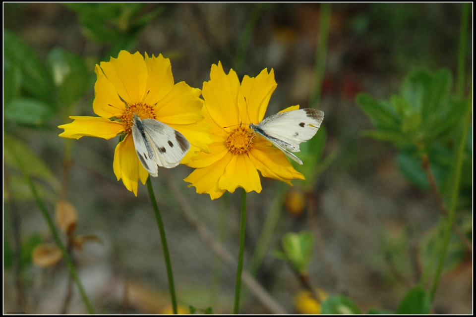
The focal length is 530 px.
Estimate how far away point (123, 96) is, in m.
0.199
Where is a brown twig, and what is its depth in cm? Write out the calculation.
Location: (222, 250)
Endpoints: (162, 170), (278, 313)
Span in the image = sqrt((278 - 162)**2 + (313 - 170)**2) = 184 px
True span ~ 10.3 cm
Distance from the camera = focal length * true span / span in the image = 530 * 10.3 / 184 = 29.7 cm
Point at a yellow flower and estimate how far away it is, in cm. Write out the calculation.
Location: (143, 101)
Endpoints: (59, 126), (202, 104)
Span in the image = sqrt((202 - 59)**2 + (126 - 104)**2) = 145 px
True span ~ 5.3 cm
Distance from the camera = focal length * true span / span in the image = 530 * 5.3 / 145 = 19.4 cm
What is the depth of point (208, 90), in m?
0.201
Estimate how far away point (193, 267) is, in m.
0.405
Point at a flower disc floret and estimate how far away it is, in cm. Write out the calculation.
Location: (239, 141)
Endpoints: (229, 151), (249, 131)
Span in the image = sqrt((249 - 229)**2 + (151 - 131)**2) = 28 px
True span ~ 1.1 cm
Distance from the camera = focal length * true span / span in the image = 530 * 1.1 / 28 = 20.8 cm
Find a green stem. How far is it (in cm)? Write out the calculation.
Location: (453, 198)
Endpoints: (433, 298), (471, 93)
Span in the image = sqrt((471 - 433)**2 + (298 - 93)**2) = 208 px
True span ~ 9.1 cm
Distance from the camera = focal length * true span / span in the image = 530 * 9.1 / 208 = 23.2 cm
